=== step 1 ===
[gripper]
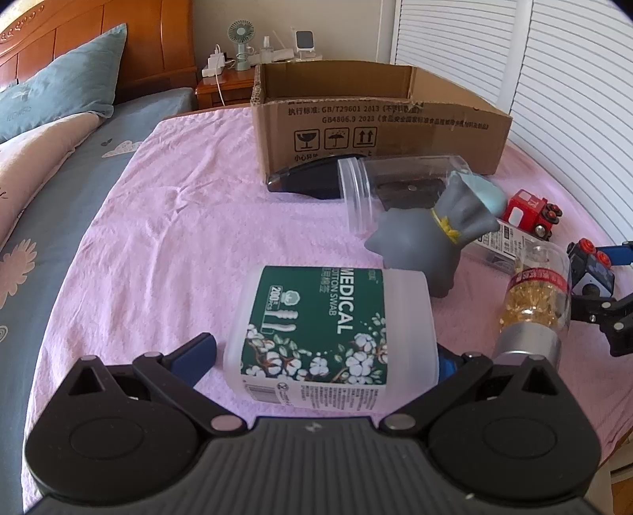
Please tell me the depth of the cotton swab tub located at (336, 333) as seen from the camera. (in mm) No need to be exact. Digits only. 104
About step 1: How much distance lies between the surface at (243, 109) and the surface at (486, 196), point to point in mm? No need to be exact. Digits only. 356
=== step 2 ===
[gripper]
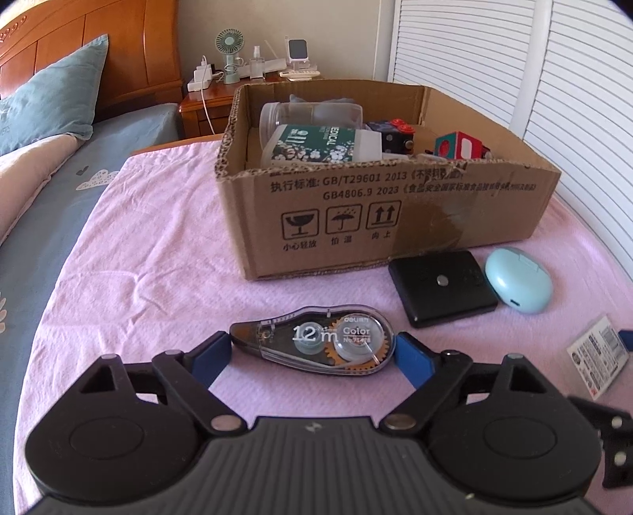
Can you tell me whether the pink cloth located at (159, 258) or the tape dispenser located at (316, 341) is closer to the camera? tape dispenser
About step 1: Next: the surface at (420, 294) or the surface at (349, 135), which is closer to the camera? surface at (420, 294)
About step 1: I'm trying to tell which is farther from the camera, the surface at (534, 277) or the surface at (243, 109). surface at (243, 109)
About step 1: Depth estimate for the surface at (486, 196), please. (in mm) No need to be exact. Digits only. 219
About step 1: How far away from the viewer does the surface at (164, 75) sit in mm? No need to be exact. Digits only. 803
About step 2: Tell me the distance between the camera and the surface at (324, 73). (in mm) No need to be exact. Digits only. 1050
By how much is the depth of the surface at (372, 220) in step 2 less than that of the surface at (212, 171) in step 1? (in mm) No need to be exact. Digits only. 104
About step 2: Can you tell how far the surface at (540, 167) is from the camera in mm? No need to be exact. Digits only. 156
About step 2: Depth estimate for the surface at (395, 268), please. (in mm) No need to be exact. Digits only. 185
